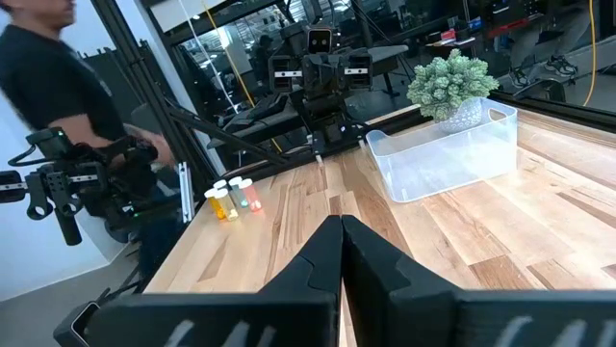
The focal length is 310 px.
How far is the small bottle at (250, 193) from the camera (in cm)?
60.1
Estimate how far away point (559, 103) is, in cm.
53.0
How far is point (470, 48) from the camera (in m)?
2.17
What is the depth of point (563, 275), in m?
0.26
